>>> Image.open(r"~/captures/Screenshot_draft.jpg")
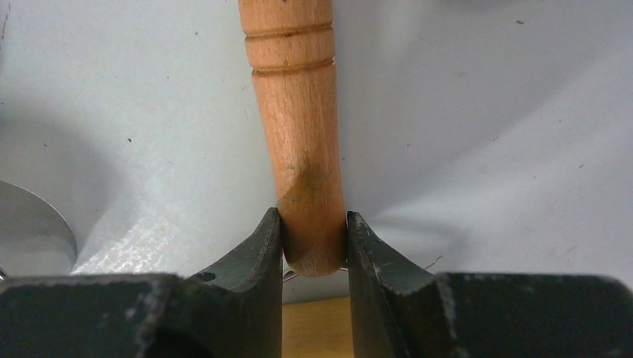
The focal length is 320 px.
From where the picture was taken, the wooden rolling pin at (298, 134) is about 4.1 inches away.
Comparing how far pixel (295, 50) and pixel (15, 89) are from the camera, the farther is pixel (15, 89).
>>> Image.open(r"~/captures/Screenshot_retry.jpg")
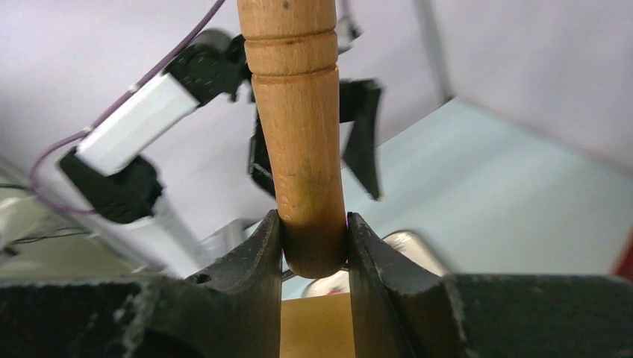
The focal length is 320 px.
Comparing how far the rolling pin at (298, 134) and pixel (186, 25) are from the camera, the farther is pixel (186, 25).
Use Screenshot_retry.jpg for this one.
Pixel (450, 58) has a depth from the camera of 33.0 inches.
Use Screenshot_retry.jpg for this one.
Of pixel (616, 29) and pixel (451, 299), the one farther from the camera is pixel (616, 29).
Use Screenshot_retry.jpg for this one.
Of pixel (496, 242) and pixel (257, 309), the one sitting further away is pixel (496, 242).
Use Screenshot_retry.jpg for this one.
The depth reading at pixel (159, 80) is 13.9 inches.
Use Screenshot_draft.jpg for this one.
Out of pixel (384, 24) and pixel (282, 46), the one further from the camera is pixel (384, 24).
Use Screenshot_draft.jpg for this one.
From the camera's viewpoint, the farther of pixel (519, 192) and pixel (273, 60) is pixel (519, 192).
